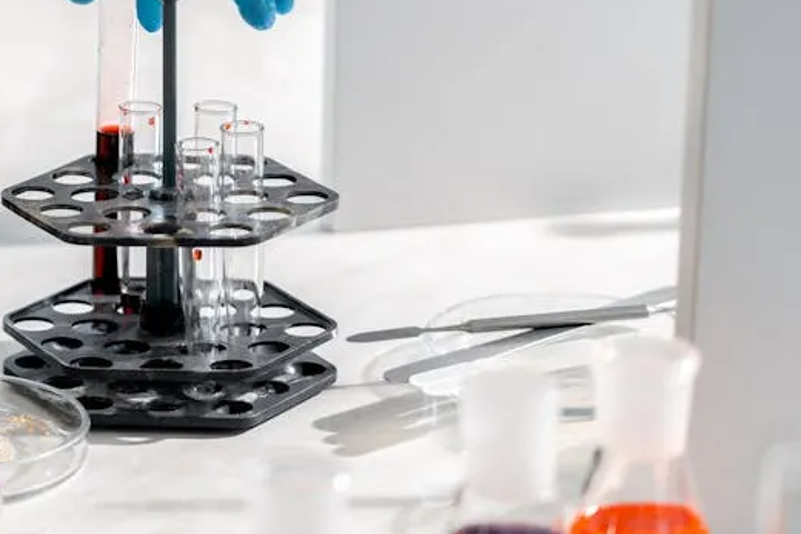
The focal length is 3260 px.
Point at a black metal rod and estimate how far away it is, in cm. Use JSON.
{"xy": [167, 259], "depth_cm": 126.1}
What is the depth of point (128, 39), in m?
1.302
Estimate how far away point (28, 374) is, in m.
1.267
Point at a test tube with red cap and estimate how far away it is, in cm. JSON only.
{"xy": [114, 57], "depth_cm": 130.1}
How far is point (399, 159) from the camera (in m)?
1.450
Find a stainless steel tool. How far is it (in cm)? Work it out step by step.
Pixel: (524, 322)
Endpoints: (351, 337), (666, 310)
Span in the image = sqrt((666 - 351)**2 + (337 - 310)**2) = 316 px
Physical span ~ 12.6 cm
Distance from the camera = focal length * physical span / span in the image = 3260 * 12.6 / 316 = 130.0 cm
